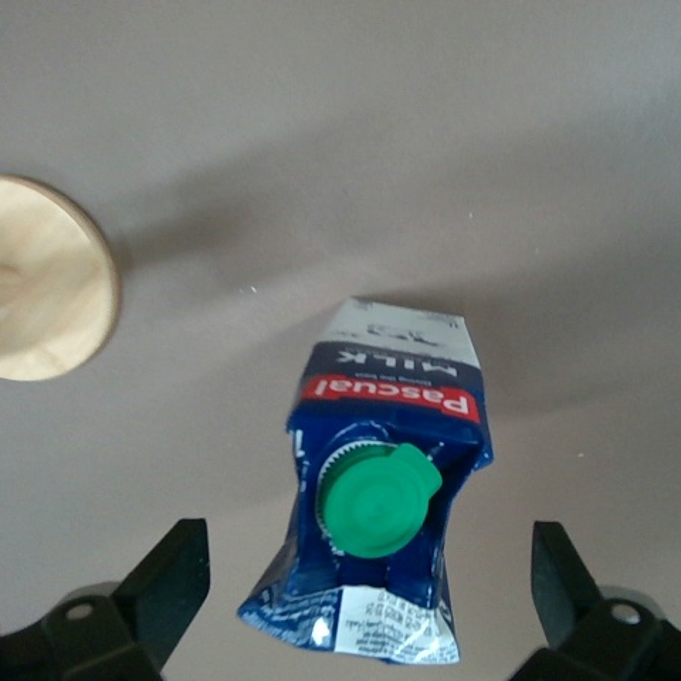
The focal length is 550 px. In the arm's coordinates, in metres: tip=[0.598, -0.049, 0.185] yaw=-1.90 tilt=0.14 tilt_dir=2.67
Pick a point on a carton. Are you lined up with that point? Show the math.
Carton: at (379, 490)
Where the gripper would land: (370, 554)
Error right in the image ≈ 0.003 m
Error up in the image ≈ 0.024 m
Image right, in the arm's axes = (cos(yaw), sin(yaw)) = (cos(-1.90), sin(-1.90)) = (-0.323, -0.946)
Image up, in the arm's axes = (-sin(yaw), cos(yaw)) = (0.946, -0.323)
Move = error right * image right + error up * image up = 0.003 * (-0.323, -0.946) + 0.024 * (0.946, -0.323) = (0.022, -0.011) m
Target = tip + move = (0.598, -0.049) + (0.022, -0.011) = (0.620, -0.060) m
Length of the move = sqrt(0.022^2 + (-0.011)^2) = 0.025 m
Lined up (within 0.02 m)? 0.025 >= 0.02, so no
